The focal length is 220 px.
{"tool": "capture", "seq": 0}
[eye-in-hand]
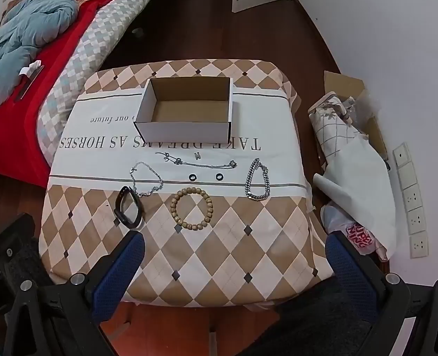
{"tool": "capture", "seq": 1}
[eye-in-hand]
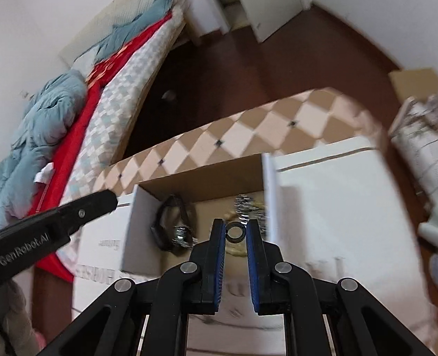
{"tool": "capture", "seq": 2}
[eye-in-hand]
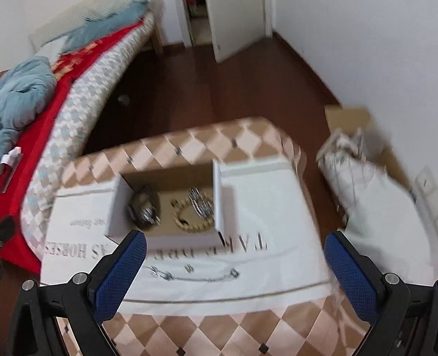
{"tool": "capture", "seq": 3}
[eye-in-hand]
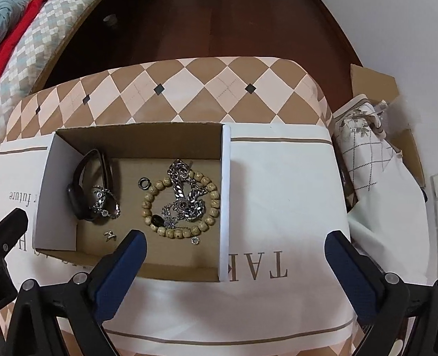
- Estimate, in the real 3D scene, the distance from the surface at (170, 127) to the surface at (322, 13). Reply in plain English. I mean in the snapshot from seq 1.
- Somewhere around 1.664m.
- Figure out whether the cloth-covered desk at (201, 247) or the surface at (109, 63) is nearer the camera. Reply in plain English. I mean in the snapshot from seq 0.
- It's the cloth-covered desk at (201, 247).
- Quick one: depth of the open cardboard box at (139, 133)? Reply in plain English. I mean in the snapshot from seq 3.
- Roughly 0.184m.
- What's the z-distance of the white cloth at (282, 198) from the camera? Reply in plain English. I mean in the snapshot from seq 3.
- About 0.223m.
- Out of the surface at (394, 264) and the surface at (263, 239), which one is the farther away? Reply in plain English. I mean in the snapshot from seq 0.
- The more distant is the surface at (394, 264).
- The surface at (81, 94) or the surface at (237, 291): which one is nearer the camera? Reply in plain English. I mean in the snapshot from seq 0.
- The surface at (237, 291) is in front.
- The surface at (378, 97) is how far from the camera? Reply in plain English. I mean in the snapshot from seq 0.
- Its depth is about 0.728m.
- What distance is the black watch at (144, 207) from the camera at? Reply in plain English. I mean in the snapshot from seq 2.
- About 0.393m.
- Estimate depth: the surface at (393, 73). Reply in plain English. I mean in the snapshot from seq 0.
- That's 0.599m.
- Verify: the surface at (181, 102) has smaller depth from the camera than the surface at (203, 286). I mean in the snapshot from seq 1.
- no
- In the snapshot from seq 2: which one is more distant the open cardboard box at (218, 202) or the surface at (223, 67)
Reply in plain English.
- My answer is the surface at (223, 67).
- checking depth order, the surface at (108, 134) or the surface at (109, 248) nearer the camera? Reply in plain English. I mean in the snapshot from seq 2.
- The surface at (109, 248) is closest.
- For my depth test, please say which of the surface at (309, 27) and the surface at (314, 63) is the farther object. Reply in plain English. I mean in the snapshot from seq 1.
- The surface at (309, 27) is more distant.
